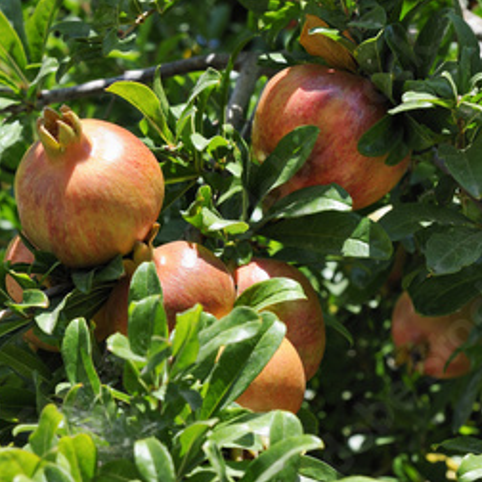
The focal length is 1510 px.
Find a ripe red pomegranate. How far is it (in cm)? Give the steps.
Location: (335, 127)
Edge pixels: (274, 77), (387, 192)
Apparent span = sqrt((387 - 274)^2 + (192 - 77)^2) = 161 px
Physical span ≈ 9.2 cm
Distance from the camera = focal length * physical span / apparent span = 1510 * 9.2 / 161 = 86.3 cm
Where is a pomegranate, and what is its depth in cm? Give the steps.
Location: (87, 190)
Edge pixels: (46, 108), (119, 255)
Apparent span = sqrt((119 - 46)^2 + (255 - 108)^2) = 164 px
Physical span ≈ 8.7 cm
Distance from the camera = focal length * physical span / apparent span = 1510 * 8.7 / 164 = 80.1 cm
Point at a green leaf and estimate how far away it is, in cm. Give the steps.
Location: (331, 236)
Edge pixels: (261, 228), (391, 243)
Apparent span = sqrt((391 - 261)^2 + (243 - 228)^2) = 131 px
Physical span ≈ 7.3 cm
Distance from the camera = focal length * physical span / apparent span = 1510 * 7.3 / 131 = 84.1 cm
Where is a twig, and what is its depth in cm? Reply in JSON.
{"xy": [98, 85], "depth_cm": 95.7}
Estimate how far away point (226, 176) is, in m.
0.87
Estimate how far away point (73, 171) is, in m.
0.79
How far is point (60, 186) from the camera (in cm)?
79.1
